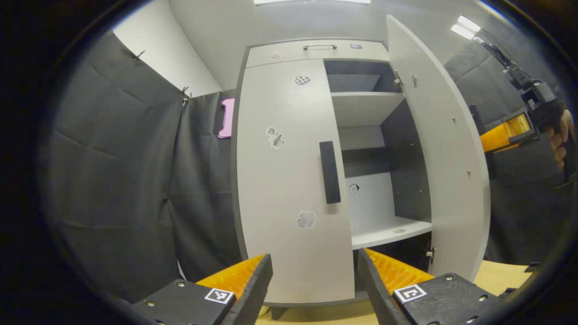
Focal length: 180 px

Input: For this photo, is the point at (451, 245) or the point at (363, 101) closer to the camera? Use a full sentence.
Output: Of the point at (363, 101) and the point at (451, 245), the one nearer the lens is the point at (451, 245).
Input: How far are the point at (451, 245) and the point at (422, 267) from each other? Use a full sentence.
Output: Measured in 3D, the distance from the point at (451, 245) to the point at (422, 267) is 0.173 m.
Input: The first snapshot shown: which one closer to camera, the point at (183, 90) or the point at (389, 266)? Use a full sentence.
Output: Of the point at (389, 266) and the point at (183, 90), the one nearer the lens is the point at (389, 266).
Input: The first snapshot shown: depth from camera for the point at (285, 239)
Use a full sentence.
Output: By my estimate, the point at (285, 239) is 0.391 m from the camera.
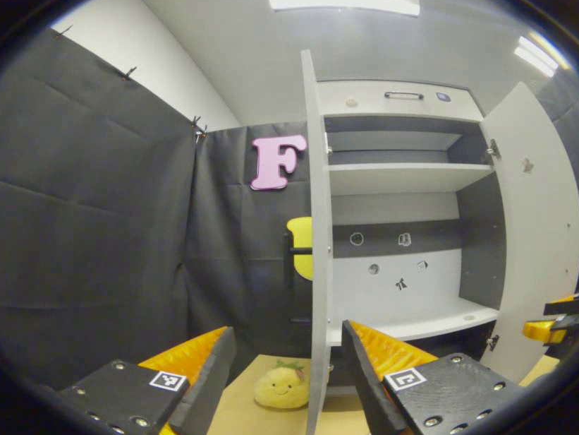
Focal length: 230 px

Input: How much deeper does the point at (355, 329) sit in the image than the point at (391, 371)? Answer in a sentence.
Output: The depth of the point at (355, 329) minus the depth of the point at (391, 371) comes out to 0.052 m.
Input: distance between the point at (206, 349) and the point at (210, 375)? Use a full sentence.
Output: Going straight from the point at (206, 349) to the point at (210, 375) covers 0.024 m.
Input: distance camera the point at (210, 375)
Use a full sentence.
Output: From the lens, the point at (210, 375) is about 0.071 m away.
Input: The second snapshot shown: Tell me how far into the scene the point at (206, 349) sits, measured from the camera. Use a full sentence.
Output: Measured from the camera, the point at (206, 349) is 0.094 m away.
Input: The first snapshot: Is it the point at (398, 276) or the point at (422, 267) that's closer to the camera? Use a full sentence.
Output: Of the point at (398, 276) and the point at (422, 267), nearest the camera position is the point at (398, 276).
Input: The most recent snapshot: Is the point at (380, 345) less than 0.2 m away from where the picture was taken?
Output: Yes.
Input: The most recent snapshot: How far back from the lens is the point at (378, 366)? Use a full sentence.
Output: Measured from the camera, the point at (378, 366) is 0.070 m away.
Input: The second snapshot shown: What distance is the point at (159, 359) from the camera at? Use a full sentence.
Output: The point at (159, 359) has a depth from the camera of 0.074 m.
